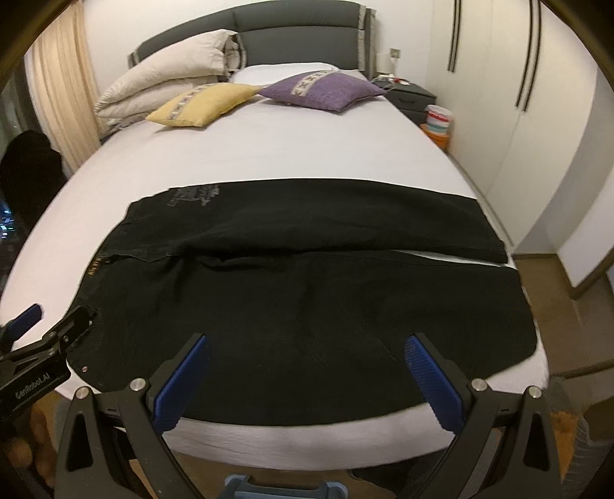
Question: Along the viewing direction, how far away is the purple cushion at x=322, y=88?
Answer: 745 millimeters

Question: Find the distance between the yellow cushion at x=200, y=103 and the nightstand at x=410, y=96.
Answer: 1726 millimeters

Question: Point x=128, y=173 from the purple cushion at x=322, y=88, distance?
Answer: 770 millimeters

